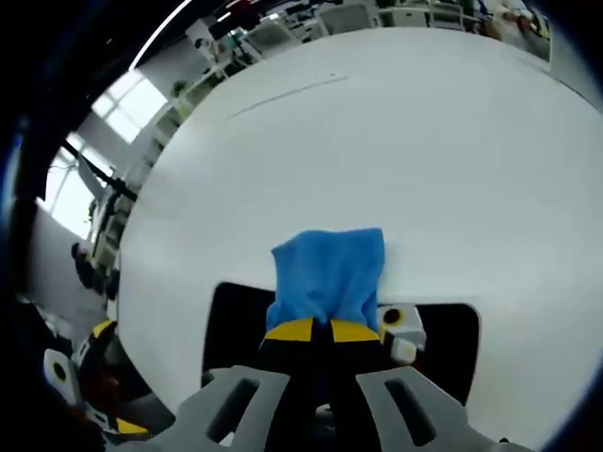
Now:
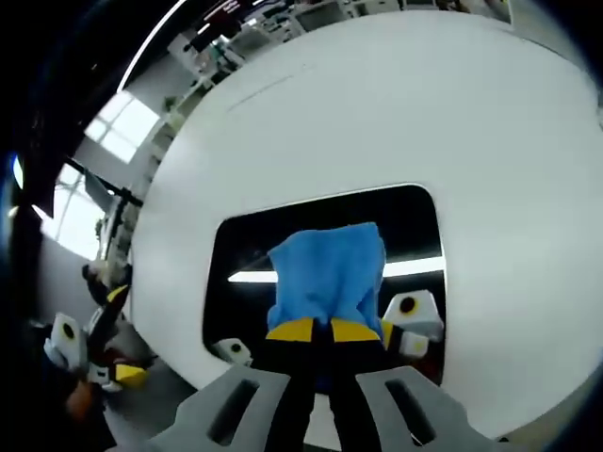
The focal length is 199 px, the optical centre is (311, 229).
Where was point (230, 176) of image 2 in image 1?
[232, 214]
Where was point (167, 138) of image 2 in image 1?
[172, 124]
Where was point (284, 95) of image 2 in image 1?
[306, 112]
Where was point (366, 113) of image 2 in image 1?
[416, 172]
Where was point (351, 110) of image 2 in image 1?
[397, 162]
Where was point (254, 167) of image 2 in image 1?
[264, 213]
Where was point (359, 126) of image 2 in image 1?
[407, 193]
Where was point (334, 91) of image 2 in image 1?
[372, 124]
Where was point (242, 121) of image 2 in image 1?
[252, 135]
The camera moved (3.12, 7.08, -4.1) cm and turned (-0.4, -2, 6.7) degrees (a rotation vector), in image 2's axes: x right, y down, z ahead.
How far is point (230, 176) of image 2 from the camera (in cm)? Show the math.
Match in image 1: (232, 214)
Lens distortion: too large to triangulate
Depth by eye ≈ 27.3 cm
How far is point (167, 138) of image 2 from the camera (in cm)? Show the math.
Match in image 1: (172, 124)
Lens distortion: too large to triangulate
Depth by eye ≈ 321.2 cm
